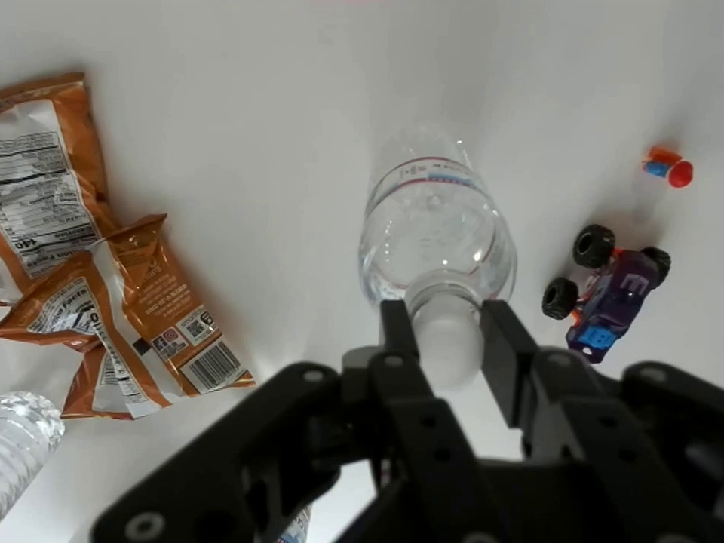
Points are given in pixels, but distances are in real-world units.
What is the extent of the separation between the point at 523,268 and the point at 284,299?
16.4 centimetres

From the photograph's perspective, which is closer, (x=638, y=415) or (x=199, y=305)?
(x=638, y=415)

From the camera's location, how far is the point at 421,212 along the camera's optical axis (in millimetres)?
213

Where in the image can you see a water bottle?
(436, 226)

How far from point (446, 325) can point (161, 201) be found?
0.259 meters

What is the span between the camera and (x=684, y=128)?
1.084 ft

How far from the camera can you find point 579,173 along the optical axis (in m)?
0.344

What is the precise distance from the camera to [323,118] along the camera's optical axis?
0.337 m

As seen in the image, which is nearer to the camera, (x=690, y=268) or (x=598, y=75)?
(x=598, y=75)

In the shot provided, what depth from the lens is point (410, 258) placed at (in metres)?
0.210

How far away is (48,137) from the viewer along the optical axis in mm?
324

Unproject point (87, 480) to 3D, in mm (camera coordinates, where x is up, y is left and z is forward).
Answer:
(-187, 244, 485)

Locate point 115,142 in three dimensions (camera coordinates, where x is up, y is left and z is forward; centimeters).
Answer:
(8.2, 15.7, 34.8)

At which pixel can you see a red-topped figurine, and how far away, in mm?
(667, 165), 319 mm

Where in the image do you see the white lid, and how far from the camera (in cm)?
[450, 351], 16.9 cm

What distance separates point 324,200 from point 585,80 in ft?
0.553

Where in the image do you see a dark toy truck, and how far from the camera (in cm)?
(621, 289), 33.0 cm

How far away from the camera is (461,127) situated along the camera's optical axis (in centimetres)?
33.5

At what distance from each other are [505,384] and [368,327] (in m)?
0.249

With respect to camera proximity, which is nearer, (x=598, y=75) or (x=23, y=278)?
(x=598, y=75)

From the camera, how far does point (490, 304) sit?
0.166 metres
